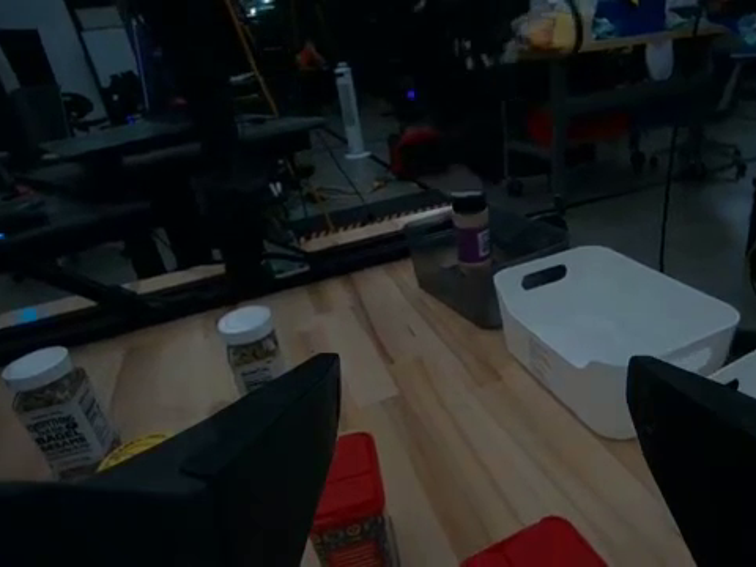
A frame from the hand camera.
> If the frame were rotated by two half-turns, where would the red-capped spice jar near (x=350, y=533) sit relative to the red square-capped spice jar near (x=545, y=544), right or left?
left
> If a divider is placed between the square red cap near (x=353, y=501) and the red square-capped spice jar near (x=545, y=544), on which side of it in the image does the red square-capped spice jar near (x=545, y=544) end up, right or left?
right
